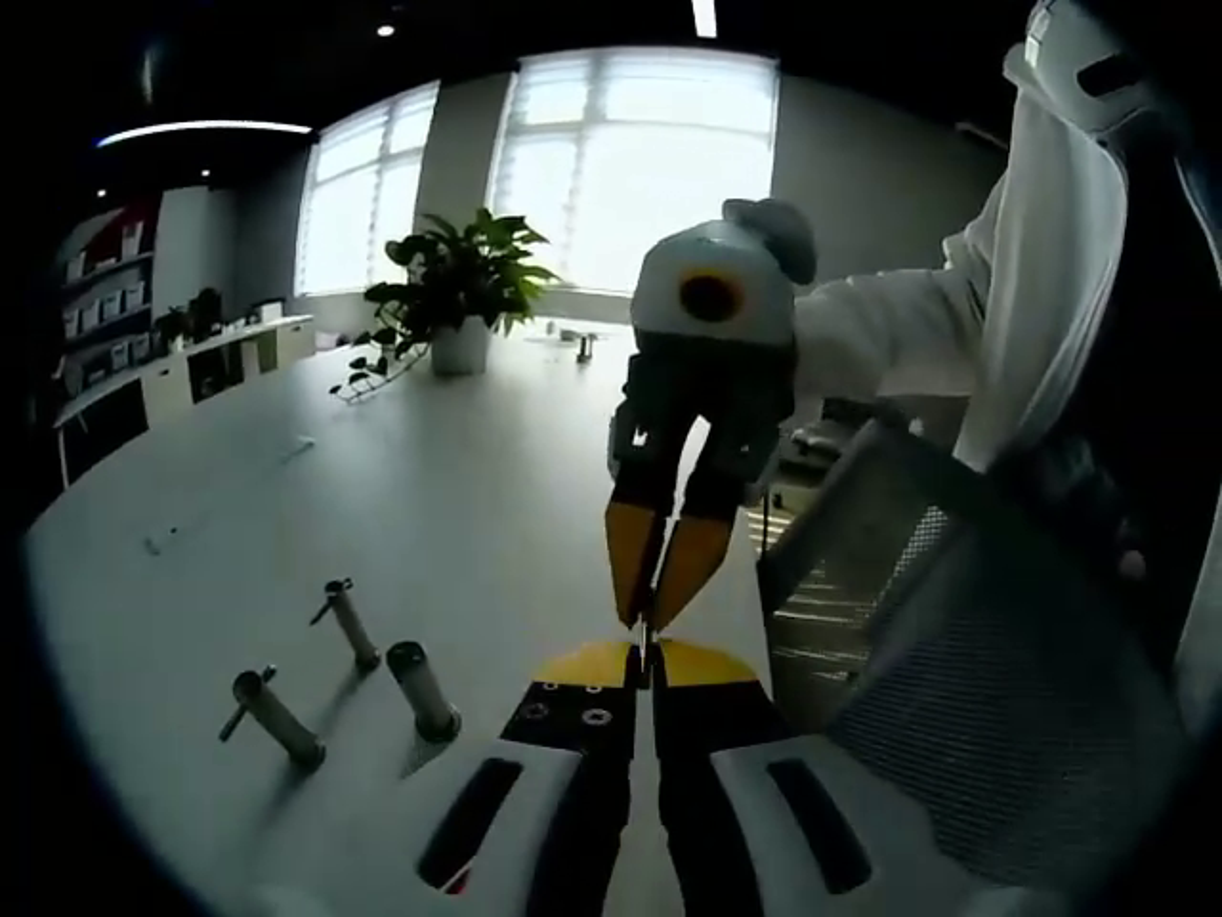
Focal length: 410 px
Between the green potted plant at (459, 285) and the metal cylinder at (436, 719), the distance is 76.4 cm.
